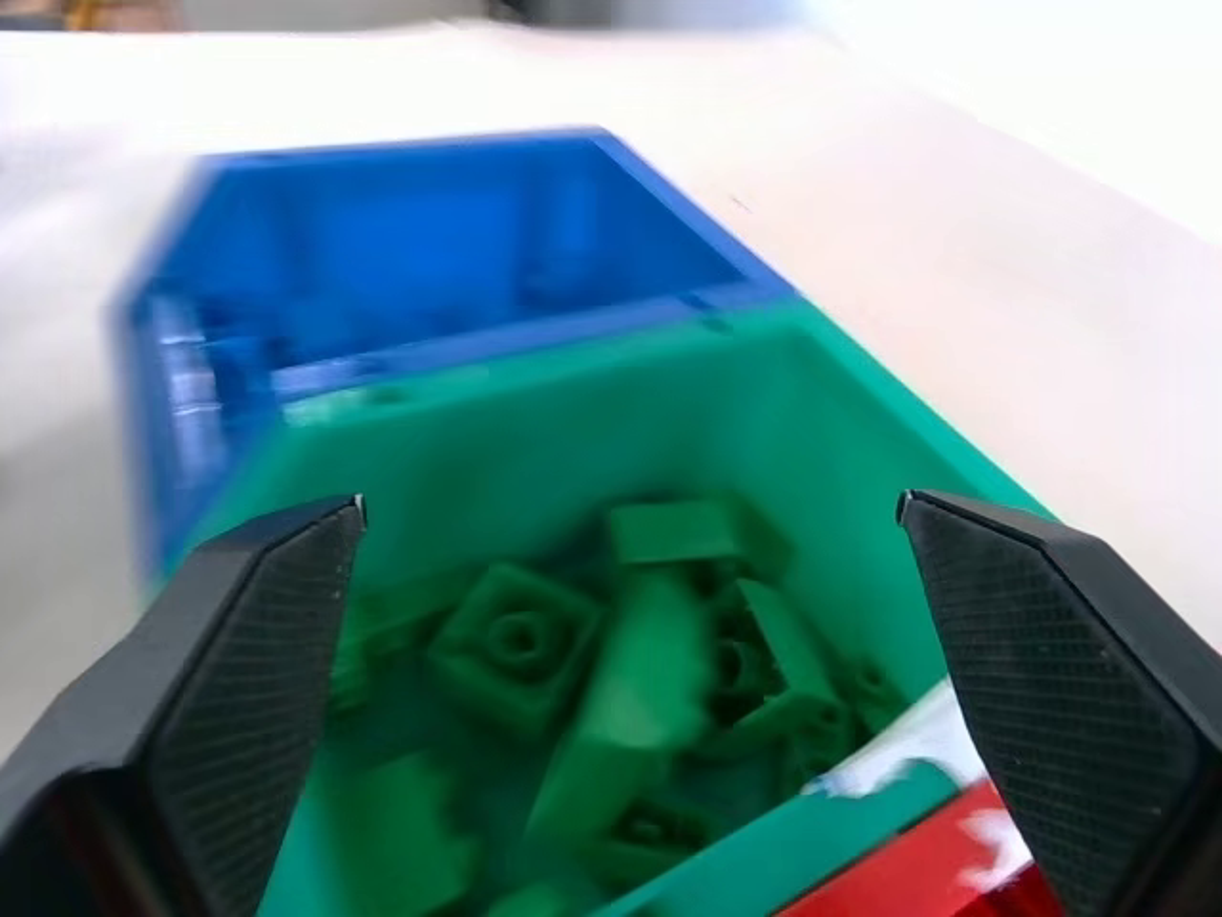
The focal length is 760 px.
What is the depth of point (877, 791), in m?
0.118
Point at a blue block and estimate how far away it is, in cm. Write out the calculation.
Position in the image: (316, 272)
Edge pixels: (129, 390), (644, 162)
Apparent size = √((644 - 129)² + (390 - 162)²) = 563 px
Physical size ≈ 18.3 cm
Distance from the camera = focal length × physical size / apparent size = 760 × 18.3 / 563 = 24.7 cm
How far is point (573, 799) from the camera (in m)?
0.168
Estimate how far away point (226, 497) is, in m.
0.160
